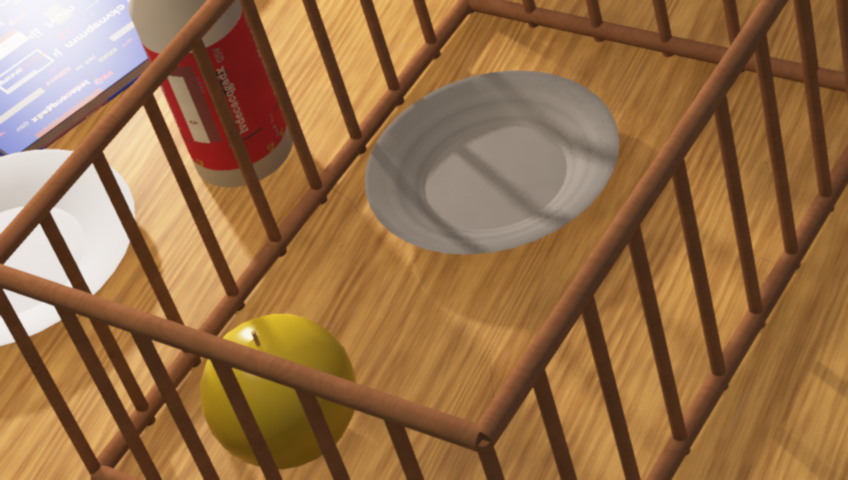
I want to know how far the surface at 221,93 is from the camera.
115 centimetres.
From this vantage point, how far off is the plate @ 491,162?
125 centimetres.
Find the distance between the surface at 621,133 and the camera.
125 centimetres.
Quick one: depth of the surface at 60,143?
137 centimetres.
Can you tell how far the surface at 754,103 is from the camera?
124 centimetres.
Could you estimate how far the surface at 209,264 is from the camera?
125 centimetres.
